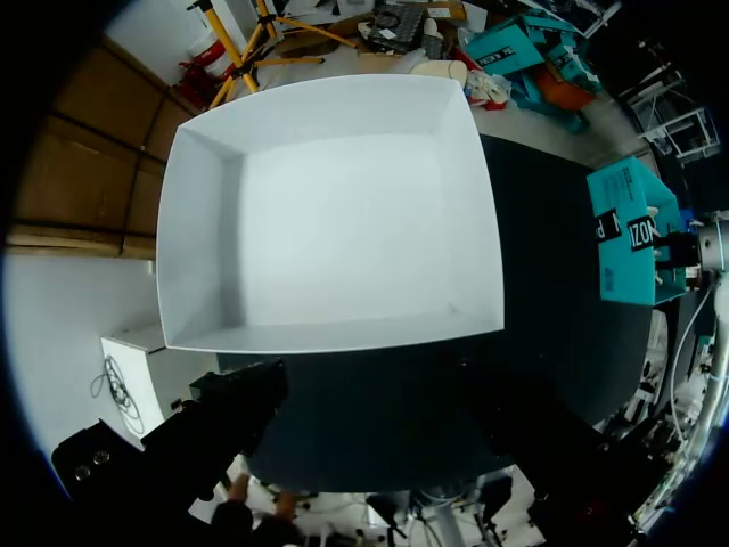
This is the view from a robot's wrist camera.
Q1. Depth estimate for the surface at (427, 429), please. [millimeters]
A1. The depth is 350 millimeters.

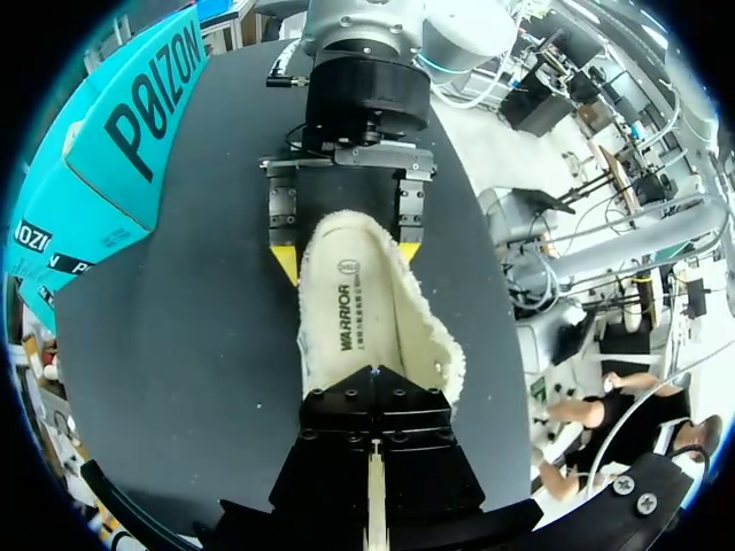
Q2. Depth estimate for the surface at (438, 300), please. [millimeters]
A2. The depth is 236 millimeters.

